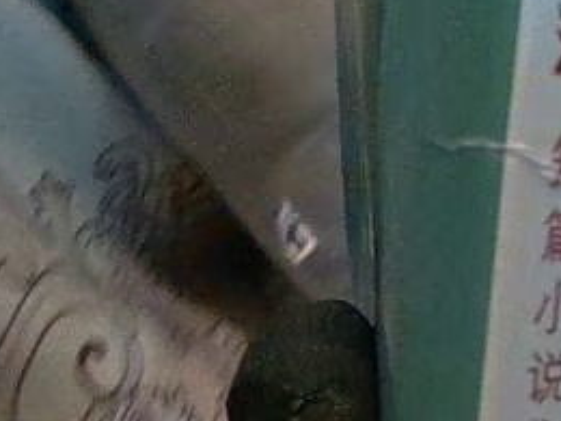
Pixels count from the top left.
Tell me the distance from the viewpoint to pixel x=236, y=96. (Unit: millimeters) approx. 305 millimeters
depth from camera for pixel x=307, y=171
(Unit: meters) approx. 0.32 meters
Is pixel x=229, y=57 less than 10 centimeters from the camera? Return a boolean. false
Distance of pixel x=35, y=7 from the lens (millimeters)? approx. 292 millimeters
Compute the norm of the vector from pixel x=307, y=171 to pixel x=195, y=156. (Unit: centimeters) approx. 4 centimeters
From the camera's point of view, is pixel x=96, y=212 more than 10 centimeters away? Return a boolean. true
